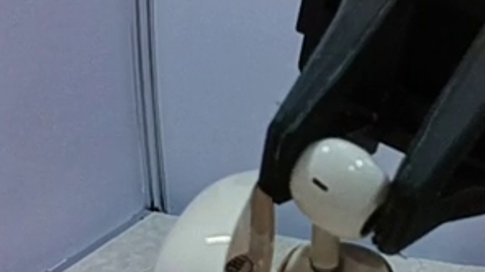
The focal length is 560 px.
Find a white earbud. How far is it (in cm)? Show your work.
Pixel: (341, 185)
Edges: (298, 160), (374, 209)
Span in pixels = √((374 - 298)² + (209 - 160)²) = 90 px
Physical span ≈ 1.5 cm
Distance from the camera = focal length × physical span / span in pixels = 560 × 1.5 / 90 = 9.3 cm
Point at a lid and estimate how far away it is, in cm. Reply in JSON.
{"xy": [213, 261], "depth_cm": 8.4}
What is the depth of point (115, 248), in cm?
86.6
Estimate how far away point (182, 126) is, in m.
1.018
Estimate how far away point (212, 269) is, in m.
0.084
